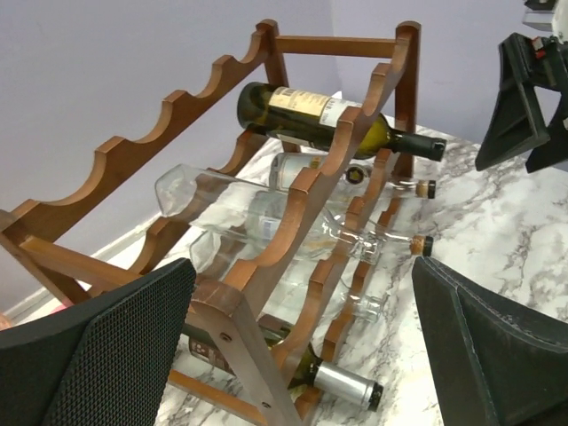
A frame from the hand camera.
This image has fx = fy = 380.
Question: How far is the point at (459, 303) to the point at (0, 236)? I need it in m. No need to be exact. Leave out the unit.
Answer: 0.33

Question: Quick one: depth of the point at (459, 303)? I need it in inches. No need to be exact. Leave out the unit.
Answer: 4

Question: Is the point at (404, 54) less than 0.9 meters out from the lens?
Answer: Yes

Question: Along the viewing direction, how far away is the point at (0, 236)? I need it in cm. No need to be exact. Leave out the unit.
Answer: 31

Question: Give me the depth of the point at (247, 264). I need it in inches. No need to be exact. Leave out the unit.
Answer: 9

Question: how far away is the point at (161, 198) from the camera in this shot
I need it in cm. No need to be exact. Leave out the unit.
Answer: 46

